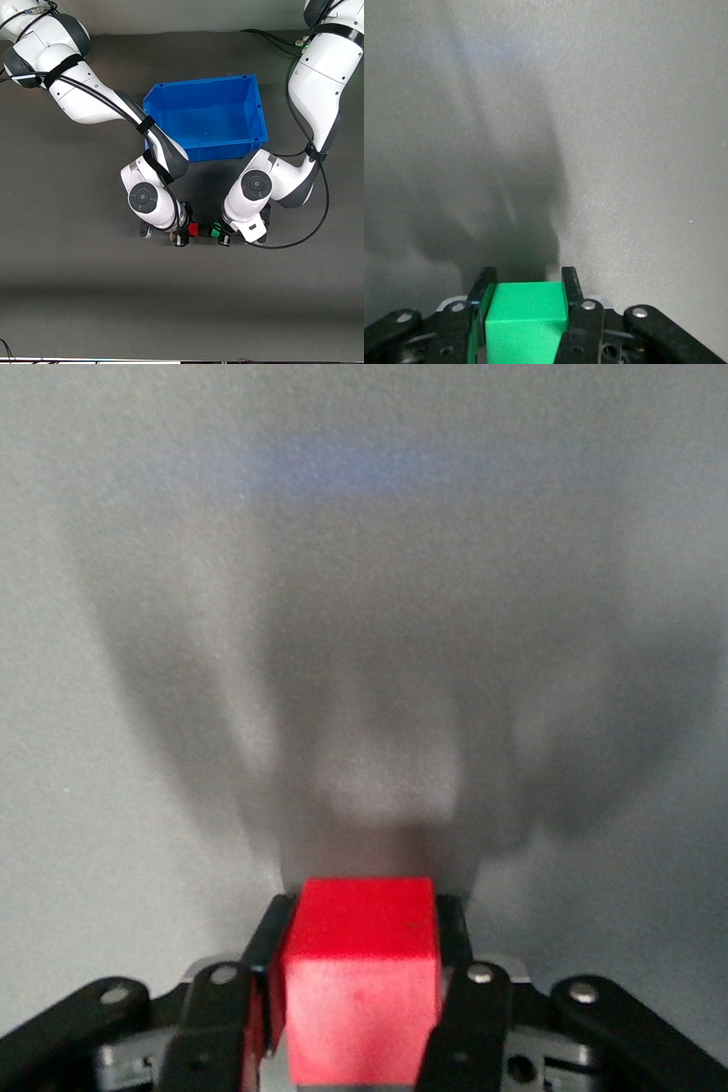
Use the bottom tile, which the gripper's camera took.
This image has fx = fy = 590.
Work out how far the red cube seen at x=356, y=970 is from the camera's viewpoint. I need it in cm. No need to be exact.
12 cm.
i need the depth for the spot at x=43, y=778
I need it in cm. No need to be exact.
15 cm.
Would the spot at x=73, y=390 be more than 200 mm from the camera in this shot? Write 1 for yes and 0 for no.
0
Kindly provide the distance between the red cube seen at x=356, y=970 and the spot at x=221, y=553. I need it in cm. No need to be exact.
9 cm.
